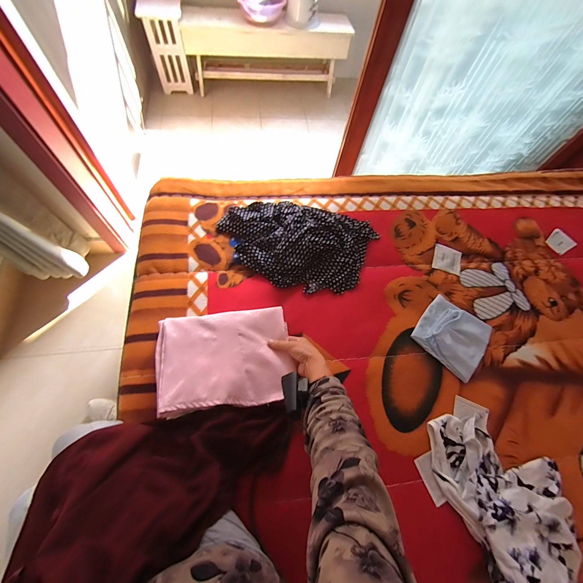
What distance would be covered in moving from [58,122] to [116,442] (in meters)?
0.996

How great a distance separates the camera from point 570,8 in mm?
679

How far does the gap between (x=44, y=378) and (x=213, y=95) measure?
184.1cm

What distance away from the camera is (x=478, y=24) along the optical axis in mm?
694

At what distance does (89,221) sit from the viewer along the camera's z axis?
1019 mm

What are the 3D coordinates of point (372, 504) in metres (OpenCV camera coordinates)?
(0.077, 0.202, 0.256)

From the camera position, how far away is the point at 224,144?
1.687 meters

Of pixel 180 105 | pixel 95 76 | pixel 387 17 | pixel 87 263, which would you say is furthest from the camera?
pixel 180 105

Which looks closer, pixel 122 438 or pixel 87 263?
pixel 122 438

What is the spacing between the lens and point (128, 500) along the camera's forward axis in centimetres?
38.3

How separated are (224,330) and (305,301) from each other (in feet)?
0.642

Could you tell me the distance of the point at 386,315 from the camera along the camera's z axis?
636 millimetres

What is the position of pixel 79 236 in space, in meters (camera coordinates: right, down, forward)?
(-0.756, -0.195, 0.959)

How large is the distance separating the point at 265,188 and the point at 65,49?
37.25 inches

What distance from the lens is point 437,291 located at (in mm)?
673

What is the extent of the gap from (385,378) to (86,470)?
0.540 m

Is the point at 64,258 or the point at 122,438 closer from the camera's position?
the point at 122,438

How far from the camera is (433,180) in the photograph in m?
0.858

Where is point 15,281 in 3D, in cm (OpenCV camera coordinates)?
(-91.8, -3.4, 89.4)

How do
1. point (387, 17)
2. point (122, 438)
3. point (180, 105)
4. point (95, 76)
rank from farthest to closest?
1. point (180, 105)
2. point (95, 76)
3. point (387, 17)
4. point (122, 438)

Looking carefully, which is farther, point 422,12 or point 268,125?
point 268,125

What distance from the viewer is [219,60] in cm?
167.6

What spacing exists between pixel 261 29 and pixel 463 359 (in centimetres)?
201.2
